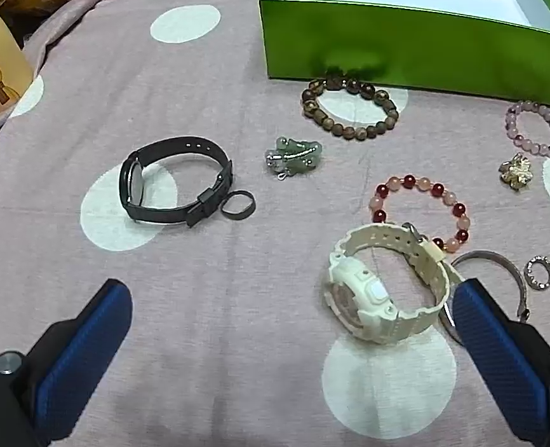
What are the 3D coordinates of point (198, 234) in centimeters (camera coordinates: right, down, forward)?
(-4.7, 0.7, 23.5)

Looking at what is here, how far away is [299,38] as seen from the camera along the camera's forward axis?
25.5 centimetres

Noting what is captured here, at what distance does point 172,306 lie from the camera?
215mm

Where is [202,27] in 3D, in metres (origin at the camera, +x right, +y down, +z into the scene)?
(-0.072, -0.186, 0.338)

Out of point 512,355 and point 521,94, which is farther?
point 521,94

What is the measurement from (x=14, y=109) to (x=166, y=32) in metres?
0.167

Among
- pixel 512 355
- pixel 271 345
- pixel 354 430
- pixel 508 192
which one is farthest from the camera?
pixel 508 192

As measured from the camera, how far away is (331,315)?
0.207 metres

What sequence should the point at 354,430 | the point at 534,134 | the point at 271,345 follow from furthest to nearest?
the point at 534,134, the point at 271,345, the point at 354,430

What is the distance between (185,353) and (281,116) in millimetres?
175

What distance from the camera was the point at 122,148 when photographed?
27.2 centimetres

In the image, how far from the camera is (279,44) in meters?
0.263

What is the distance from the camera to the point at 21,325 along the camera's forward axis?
0.686 feet

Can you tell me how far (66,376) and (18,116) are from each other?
0.312m

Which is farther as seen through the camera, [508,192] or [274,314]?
[508,192]

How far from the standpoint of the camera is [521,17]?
32.4 cm

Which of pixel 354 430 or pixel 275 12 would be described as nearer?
pixel 354 430

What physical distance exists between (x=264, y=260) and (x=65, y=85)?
0.838 ft

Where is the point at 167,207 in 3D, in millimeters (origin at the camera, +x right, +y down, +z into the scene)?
(-70, -9, 246)

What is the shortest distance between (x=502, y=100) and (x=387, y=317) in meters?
0.222

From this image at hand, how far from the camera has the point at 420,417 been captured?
17.6 centimetres

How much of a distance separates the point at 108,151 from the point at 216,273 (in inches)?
5.15

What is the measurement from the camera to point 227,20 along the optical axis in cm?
34.0
